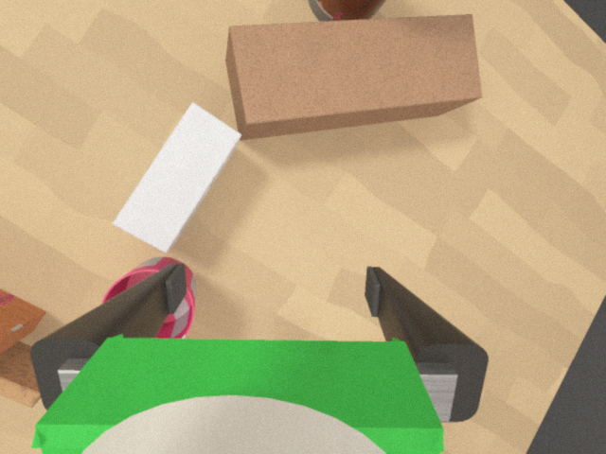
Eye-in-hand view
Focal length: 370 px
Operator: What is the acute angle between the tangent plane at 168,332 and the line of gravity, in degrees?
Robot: 0
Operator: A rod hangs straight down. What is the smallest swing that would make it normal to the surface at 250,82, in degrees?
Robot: 0
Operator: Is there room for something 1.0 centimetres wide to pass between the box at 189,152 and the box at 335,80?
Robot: no
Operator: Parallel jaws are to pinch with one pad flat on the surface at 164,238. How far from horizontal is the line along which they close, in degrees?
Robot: 90
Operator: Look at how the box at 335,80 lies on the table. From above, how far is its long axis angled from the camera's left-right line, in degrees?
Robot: 10
